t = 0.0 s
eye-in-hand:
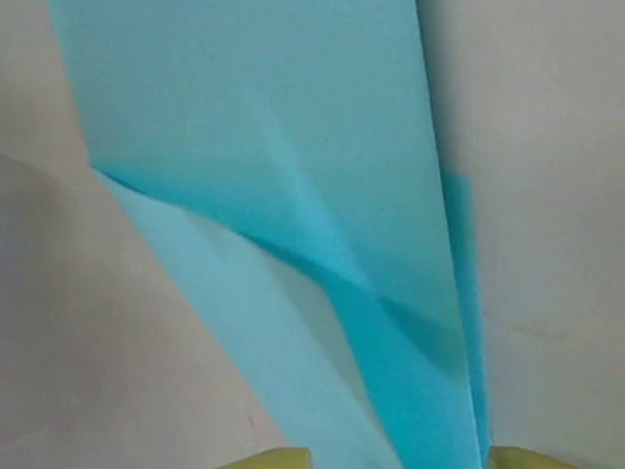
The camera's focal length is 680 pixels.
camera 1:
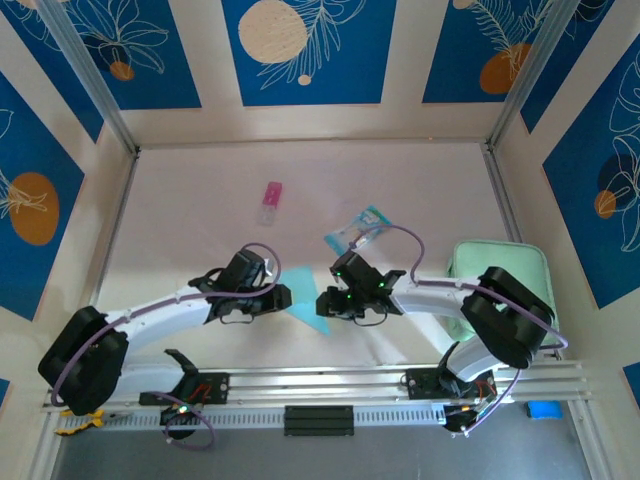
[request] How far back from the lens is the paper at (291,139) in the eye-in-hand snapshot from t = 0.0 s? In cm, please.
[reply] about 11.5 centimetres
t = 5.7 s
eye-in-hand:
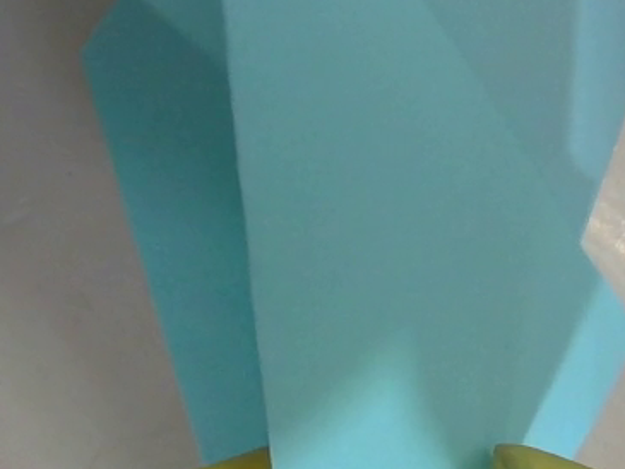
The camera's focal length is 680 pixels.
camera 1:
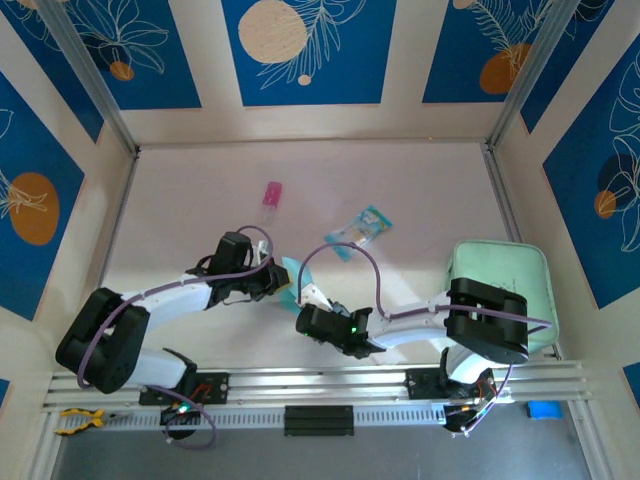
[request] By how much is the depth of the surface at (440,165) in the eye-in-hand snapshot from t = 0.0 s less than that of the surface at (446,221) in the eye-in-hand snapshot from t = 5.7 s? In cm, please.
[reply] 2.5 centimetres
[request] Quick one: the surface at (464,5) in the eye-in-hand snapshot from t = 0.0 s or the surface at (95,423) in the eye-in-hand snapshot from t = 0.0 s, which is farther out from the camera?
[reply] the surface at (95,423) in the eye-in-hand snapshot from t = 0.0 s
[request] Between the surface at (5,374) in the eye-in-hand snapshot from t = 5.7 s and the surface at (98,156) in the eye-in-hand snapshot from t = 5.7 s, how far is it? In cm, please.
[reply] about 3.9 centimetres
